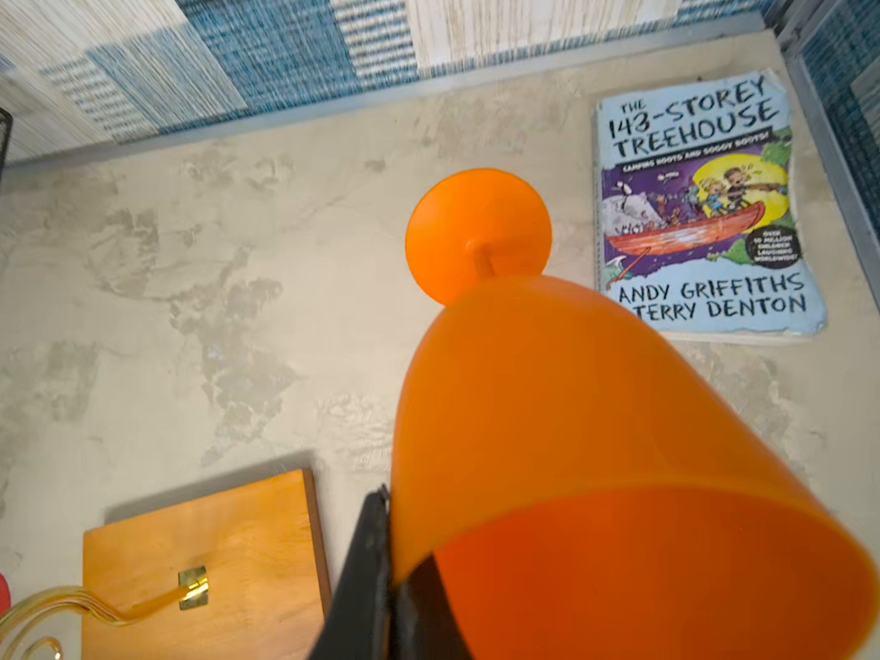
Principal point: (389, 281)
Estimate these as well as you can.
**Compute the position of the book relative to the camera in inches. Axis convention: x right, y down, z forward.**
(9.2, -0.5, 12.1)

